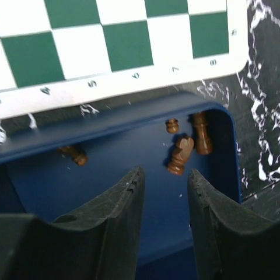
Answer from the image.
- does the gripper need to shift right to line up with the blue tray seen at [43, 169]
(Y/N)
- N
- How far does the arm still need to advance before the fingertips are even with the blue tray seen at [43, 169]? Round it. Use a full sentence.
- Along where the gripper points, the separation between its tips and the blue tray seen at [43, 169] is 4 centimetres.
